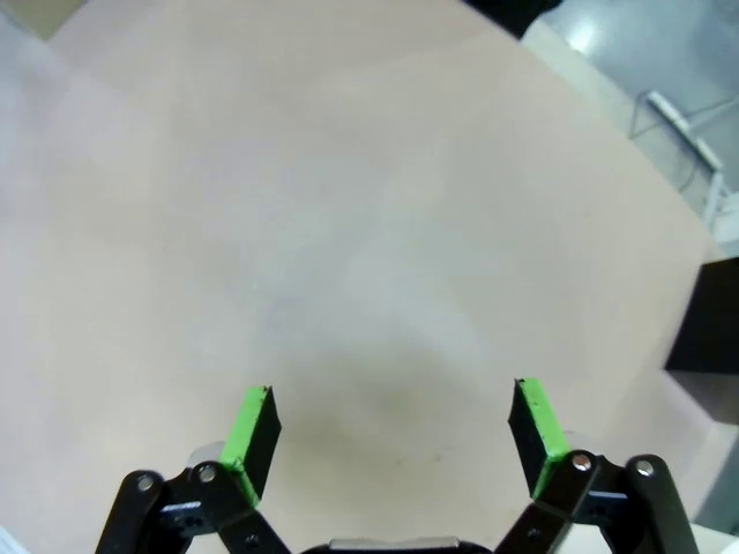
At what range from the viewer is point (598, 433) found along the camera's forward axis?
285 millimetres

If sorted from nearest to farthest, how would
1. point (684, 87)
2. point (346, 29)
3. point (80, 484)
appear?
point (80, 484) → point (346, 29) → point (684, 87)

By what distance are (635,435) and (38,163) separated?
0.537 m

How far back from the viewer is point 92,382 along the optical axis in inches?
9.59

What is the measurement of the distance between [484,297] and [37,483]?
37.4 centimetres

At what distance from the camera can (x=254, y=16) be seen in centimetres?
28.0

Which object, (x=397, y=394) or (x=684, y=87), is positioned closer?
(x=397, y=394)

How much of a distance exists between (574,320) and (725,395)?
162 millimetres

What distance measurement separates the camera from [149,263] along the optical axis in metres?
0.256

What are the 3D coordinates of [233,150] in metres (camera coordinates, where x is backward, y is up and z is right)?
(-0.269, 0.093, -0.093)

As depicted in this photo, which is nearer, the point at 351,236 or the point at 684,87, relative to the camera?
the point at 351,236

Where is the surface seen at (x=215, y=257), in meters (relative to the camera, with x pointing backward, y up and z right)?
(-0.262, 0.018, -0.100)

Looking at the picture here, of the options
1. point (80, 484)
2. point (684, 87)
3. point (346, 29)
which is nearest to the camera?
point (80, 484)

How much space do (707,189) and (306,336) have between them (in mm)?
1949

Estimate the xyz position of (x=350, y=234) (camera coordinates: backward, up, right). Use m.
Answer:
(-0.274, 0.034, -0.012)

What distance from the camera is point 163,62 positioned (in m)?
0.268

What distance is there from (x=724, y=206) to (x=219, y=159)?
6.823 ft

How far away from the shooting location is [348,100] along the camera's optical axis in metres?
0.282

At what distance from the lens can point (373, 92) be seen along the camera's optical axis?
0.934 feet

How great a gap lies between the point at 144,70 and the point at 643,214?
42.9 centimetres

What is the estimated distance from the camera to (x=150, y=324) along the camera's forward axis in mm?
253

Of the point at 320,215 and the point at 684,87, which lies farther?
the point at 684,87

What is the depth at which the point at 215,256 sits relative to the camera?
0.262 metres
